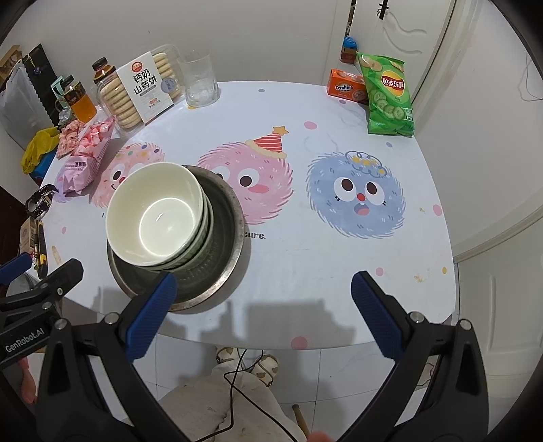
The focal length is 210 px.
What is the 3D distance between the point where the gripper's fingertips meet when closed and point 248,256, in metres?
0.14

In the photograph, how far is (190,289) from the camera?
0.773ft

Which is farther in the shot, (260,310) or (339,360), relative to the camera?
(339,360)

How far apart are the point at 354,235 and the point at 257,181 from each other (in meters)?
0.17

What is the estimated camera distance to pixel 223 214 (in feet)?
0.87

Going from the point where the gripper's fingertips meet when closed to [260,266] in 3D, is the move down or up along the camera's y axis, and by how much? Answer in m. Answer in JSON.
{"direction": "down", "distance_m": 0.033}

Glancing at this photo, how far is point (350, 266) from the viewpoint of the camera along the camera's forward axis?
264mm

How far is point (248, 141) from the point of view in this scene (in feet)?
1.17

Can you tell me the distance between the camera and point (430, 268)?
255mm

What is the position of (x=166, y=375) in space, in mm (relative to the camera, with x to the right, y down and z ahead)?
(-471, 791, 705)

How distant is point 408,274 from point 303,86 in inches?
18.31

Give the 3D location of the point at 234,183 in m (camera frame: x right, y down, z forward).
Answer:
(-0.043, -0.047, 0.319)

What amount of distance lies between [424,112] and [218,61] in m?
1.34

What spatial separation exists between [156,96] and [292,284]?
18.02 inches

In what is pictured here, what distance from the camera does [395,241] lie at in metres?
0.28

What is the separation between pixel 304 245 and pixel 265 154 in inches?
6.52

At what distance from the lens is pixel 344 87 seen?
393 millimetres

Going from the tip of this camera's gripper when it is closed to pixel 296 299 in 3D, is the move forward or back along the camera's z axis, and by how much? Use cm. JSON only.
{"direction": "forward", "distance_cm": 11.8}

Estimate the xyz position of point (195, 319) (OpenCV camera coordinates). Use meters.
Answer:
(-0.086, 0.136, 0.234)

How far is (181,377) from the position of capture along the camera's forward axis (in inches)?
27.90

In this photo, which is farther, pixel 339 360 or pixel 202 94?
pixel 339 360

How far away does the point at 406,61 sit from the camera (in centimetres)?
92.3

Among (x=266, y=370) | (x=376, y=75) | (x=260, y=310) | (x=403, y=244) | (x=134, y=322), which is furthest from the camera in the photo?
(x=266, y=370)

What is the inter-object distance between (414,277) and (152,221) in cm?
38.5

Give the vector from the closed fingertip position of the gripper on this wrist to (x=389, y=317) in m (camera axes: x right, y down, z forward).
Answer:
(0.052, 0.007, -0.062)

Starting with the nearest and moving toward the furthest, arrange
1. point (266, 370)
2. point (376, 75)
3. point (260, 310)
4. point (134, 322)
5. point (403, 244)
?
point (134, 322), point (260, 310), point (403, 244), point (376, 75), point (266, 370)
